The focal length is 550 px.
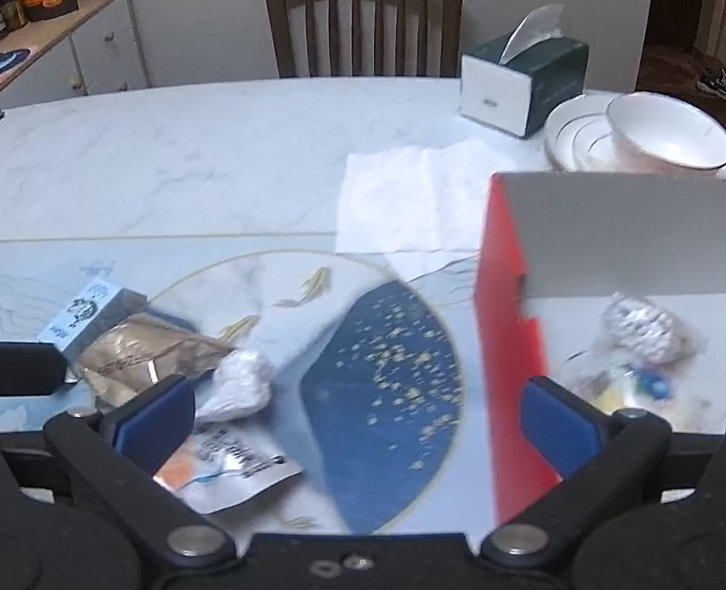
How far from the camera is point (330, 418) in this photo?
0.330 m

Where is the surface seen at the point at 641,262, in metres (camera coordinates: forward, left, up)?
(0.356, -0.199, 0.020)

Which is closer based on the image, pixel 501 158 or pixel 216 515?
pixel 216 515

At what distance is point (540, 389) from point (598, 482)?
48 millimetres

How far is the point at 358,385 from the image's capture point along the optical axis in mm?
345

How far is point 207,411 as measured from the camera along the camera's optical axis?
1.009 feet

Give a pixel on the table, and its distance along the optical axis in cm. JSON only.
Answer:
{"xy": [196, 164], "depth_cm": 53.4}

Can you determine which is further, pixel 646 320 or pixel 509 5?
pixel 509 5

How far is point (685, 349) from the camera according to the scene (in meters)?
0.341

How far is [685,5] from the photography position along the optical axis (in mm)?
2361

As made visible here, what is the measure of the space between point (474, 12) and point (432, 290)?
1014 mm

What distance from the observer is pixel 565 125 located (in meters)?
0.467

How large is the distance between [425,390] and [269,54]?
1.148m

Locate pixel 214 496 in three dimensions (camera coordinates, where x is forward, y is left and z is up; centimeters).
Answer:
(27.1, 7.8, -10.8)

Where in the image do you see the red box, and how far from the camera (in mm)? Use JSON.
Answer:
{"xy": [660, 223], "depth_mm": 332}

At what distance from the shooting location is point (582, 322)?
0.368 metres

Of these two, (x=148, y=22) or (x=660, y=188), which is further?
(x=148, y=22)

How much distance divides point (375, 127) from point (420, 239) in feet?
0.619

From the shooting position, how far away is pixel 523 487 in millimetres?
232
